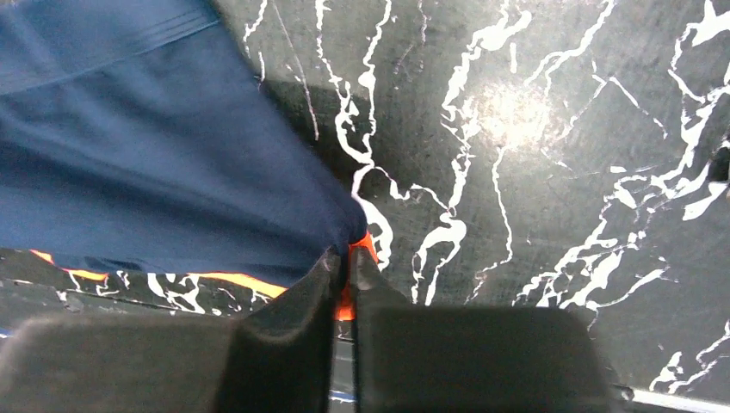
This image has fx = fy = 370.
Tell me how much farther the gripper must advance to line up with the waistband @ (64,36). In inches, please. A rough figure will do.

4 inches

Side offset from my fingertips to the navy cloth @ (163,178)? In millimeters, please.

left 102 millimeters

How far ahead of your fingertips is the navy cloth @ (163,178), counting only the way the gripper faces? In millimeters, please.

63 millimeters

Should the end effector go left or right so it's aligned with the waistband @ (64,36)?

left

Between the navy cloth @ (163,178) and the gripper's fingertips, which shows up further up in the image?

the navy cloth @ (163,178)

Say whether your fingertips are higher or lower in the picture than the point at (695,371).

higher

